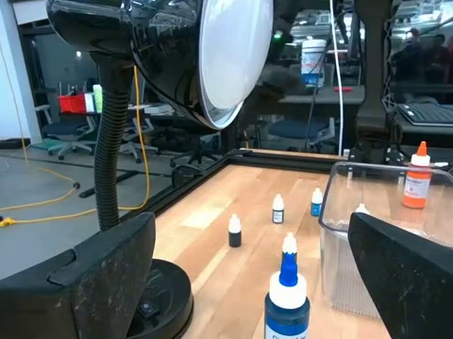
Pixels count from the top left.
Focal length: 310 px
- Wrist image vertical direction from the gripper's centerline for the blue-topped bottle @ (286, 300): down
- the small white-capped bottle @ (277, 202) side relative to gripper (left/right): right
- sideways offset of the blue-topped bottle @ (286, 300) from fingertips: right 1.2 in
- forward distance from the gripper tips along the gripper's pointing direction to the blue-topped bottle @ (286, 300): 3.0 in
- depth at the small white-capped bottle @ (277, 202): 20.4 in
